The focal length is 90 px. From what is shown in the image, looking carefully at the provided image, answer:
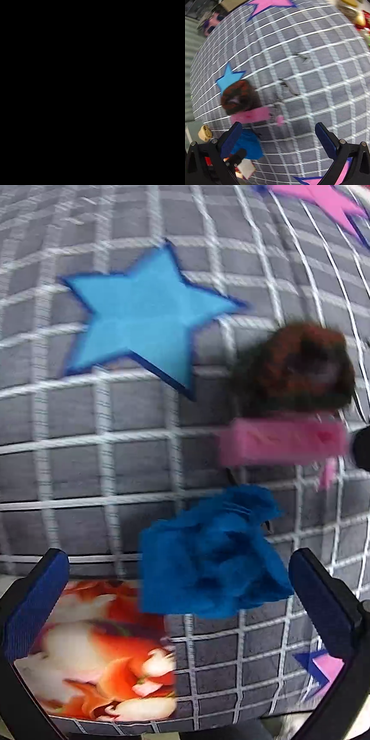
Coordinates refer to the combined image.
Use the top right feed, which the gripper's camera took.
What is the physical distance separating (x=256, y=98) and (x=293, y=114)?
0.279 feet

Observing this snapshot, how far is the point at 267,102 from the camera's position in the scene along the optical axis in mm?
180

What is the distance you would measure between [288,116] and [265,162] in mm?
159

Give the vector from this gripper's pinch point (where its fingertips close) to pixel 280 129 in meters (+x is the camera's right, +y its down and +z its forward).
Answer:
(0.005, 0.032, 0.043)

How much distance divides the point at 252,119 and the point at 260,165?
6.50 inches

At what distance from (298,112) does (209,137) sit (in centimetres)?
39.2

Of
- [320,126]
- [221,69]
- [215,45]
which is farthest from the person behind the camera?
[215,45]

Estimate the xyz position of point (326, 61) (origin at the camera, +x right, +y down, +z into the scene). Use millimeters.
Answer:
(91, -60, 138)

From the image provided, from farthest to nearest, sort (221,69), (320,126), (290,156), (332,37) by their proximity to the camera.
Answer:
(221,69)
(290,156)
(332,37)
(320,126)

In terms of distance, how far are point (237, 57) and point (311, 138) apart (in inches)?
10.49

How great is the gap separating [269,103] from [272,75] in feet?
0.194

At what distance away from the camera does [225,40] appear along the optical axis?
239 mm

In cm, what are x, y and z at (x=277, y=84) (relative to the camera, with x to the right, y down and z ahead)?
(0.0, -1.6, 17.2)

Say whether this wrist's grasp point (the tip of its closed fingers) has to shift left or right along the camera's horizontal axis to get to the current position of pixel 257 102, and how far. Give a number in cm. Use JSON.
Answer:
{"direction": "left", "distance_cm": 4.5}

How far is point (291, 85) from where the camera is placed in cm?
16.3

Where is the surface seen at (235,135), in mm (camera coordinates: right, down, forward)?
(-46, 47, 81)

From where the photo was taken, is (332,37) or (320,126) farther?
(332,37)

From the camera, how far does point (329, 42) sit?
0.132 m

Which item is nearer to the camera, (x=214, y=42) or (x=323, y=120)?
(x=323, y=120)

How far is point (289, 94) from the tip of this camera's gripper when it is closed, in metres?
0.059

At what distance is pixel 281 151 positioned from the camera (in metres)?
0.170

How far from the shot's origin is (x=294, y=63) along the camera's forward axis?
0.161 m

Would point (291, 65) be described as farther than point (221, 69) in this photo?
No

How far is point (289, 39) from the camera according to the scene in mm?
162

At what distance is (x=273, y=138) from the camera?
0.176 m

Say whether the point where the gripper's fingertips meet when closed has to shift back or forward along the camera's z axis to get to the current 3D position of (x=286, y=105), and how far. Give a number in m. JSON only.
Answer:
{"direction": "forward", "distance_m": 0.039}

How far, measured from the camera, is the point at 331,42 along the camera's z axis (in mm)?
130
